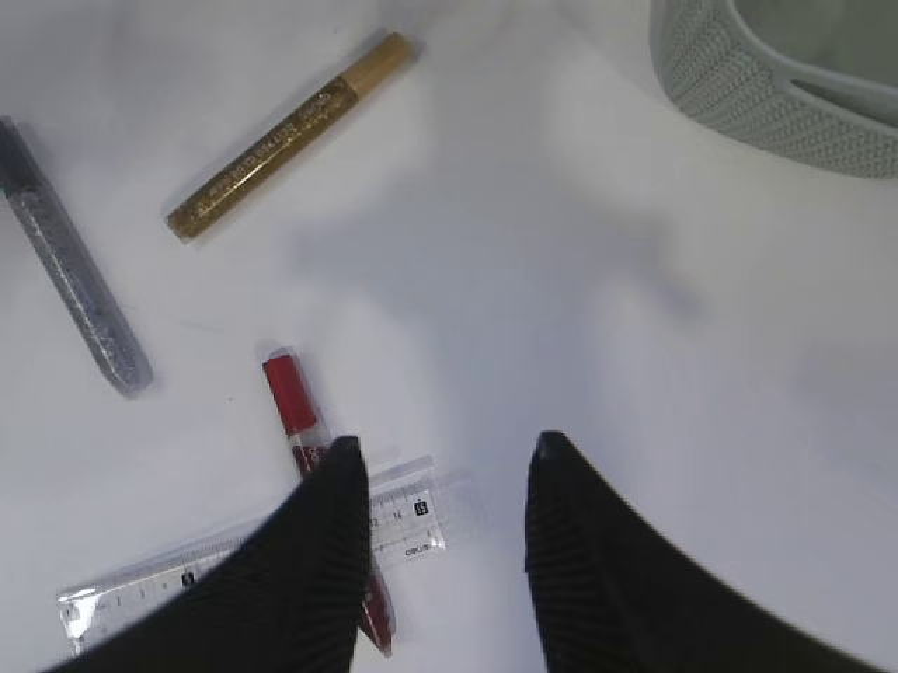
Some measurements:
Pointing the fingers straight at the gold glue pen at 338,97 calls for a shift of 42 millimetres left and 33 millimetres up.
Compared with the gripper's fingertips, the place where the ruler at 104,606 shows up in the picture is lower.
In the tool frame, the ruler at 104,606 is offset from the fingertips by 140 millimetres left, 158 millimetres down and 115 millimetres forward.
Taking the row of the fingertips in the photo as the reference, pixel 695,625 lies below it.
